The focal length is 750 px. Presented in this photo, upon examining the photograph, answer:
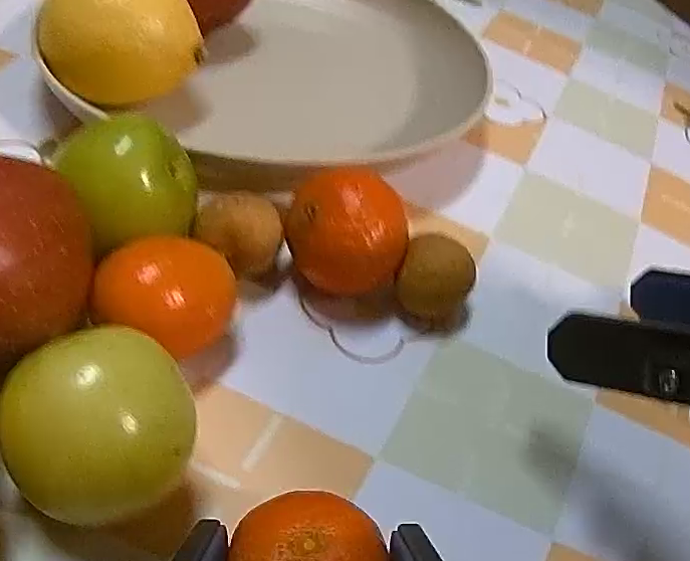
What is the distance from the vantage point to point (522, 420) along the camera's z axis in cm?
22.4

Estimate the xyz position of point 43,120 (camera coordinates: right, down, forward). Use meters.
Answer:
(-0.119, -0.066, 0.280)

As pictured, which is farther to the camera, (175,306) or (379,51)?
(379,51)

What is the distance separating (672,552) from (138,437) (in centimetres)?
15.9

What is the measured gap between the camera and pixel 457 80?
32.8 cm

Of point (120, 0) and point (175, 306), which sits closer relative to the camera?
point (175, 306)

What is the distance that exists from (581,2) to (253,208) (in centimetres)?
37.3

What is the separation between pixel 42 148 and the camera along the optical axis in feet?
0.878

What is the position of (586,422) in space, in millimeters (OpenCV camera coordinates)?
(78, 44, 229)

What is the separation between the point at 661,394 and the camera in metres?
0.169

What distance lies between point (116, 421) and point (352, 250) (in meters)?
0.097

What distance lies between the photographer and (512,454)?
0.215 m

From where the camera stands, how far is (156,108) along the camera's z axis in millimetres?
289

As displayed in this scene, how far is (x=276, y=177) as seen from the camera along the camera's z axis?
253 mm

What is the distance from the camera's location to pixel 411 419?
0.217m

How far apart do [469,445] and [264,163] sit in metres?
0.111

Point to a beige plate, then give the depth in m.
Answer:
[401,83], 0.338 m

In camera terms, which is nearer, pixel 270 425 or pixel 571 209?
pixel 270 425
